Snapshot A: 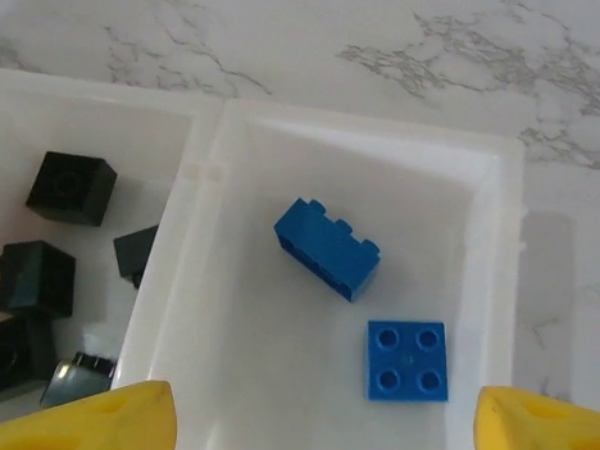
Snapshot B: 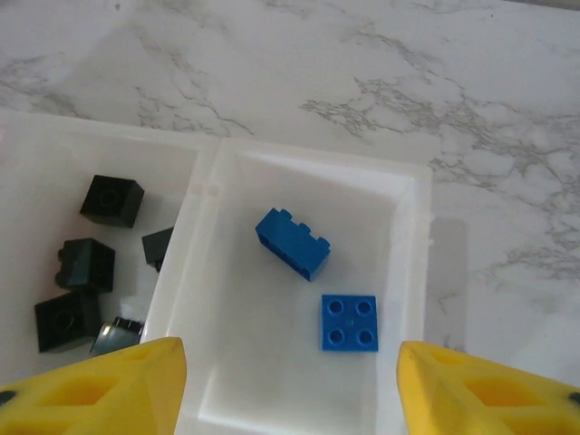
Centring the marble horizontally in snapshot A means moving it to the left.
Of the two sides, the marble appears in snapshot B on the right.
